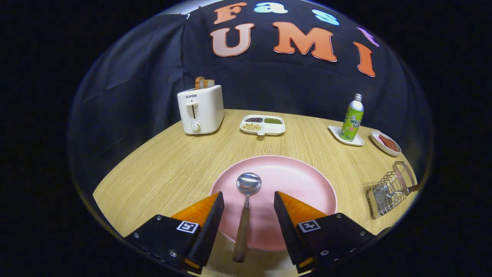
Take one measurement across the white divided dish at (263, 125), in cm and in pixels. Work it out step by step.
Physical size ≈ 16.2 cm
Edges: (240, 124), (285, 126)
Size in the image = √((285 − 240)² + (126 − 124)²) = 45 px
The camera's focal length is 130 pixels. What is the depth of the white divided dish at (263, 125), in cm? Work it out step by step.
Distance from the camera = focal length × physical size / size in the image = 130 × 16.2 / 45 = 46.8 cm
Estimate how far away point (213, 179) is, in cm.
23.1
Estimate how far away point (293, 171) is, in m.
0.235
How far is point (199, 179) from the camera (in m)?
0.226
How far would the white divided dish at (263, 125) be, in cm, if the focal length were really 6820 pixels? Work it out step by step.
Distance from the camera = focal length × physical size / size in the image = 6820 × 16.2 / 45 = 2455.2 cm
